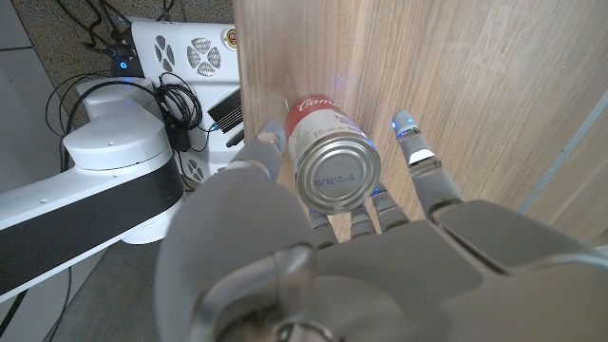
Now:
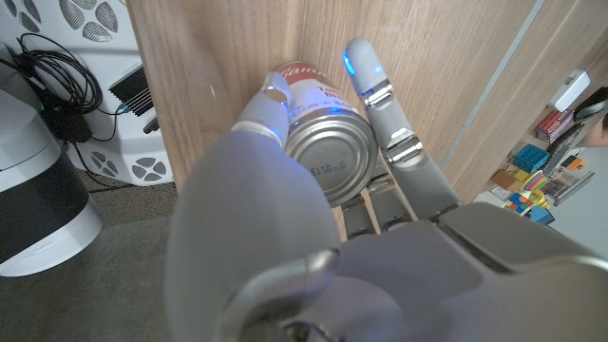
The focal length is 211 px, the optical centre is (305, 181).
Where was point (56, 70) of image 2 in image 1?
[177, 98]
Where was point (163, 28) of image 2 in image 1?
[257, 56]
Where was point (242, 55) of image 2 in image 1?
[313, 74]
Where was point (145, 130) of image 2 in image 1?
[227, 145]
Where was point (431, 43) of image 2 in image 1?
[511, 56]
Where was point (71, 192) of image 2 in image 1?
[172, 187]
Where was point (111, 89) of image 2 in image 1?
[209, 111]
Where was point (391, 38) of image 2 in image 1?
[461, 54]
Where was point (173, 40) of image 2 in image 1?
[263, 64]
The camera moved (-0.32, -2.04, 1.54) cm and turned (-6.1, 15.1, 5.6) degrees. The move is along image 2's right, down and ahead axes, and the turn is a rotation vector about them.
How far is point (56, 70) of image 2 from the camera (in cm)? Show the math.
Same point in image 1: (177, 98)
Lens distortion: small, but non-square pixels can throw off triangulation
Estimated depth ≈ 52.6 cm
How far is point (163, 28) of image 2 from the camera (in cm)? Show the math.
Same point in image 1: (257, 56)
Lens distortion: small, but non-square pixels can throw off triangulation
Estimated depth ≈ 14.8 cm
